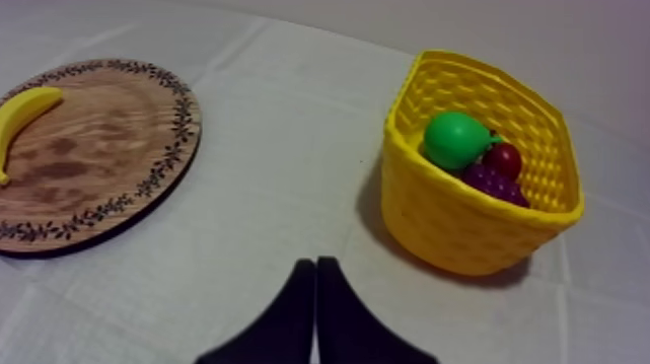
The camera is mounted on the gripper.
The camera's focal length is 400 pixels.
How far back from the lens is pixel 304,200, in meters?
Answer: about 0.358 m
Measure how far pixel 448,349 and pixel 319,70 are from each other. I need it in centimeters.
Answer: about 38.8 cm
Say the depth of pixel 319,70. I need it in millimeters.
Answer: about 522 mm
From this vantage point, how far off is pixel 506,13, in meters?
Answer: about 0.536 m
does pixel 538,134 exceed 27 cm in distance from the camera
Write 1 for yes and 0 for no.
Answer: 1
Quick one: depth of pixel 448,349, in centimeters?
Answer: about 27.5 cm
